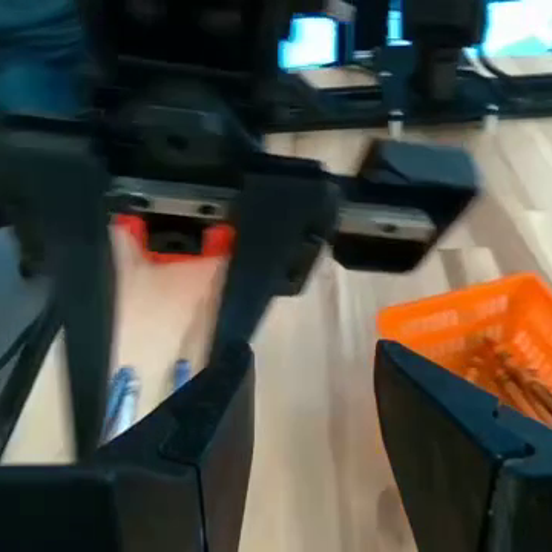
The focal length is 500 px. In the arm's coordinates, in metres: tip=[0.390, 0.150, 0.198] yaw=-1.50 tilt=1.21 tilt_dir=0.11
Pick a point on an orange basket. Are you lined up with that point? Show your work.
Orange basket: at (526, 368)
Spot straight below the gripper: below the image
Gap right in the image: about 0.134 m
Gap up in the image: about 0.133 m
Image right, in the arm's axes = (cos(yaw), sin(yaw)) = (cos(-1.50), sin(-1.50)) = (0.071, -0.997)
Image up, in the arm's axes = (-sin(yaw), cos(yaw)) = (0.997, 0.071)
Move = gap right * image right + gap up * image up = 0.134 * (0.071, -0.997) + 0.133 * (0.997, 0.071) = (0.142, -0.124) m
New position = tip + move = (0.390, 0.150) + (0.142, -0.124) = (0.532, 0.026) m
Distance to move = sqrt(0.142^2 + (-0.124)^2) = 0.189 m
Lined up (within 0.02 m)? 0.189 >= 0.02, so no
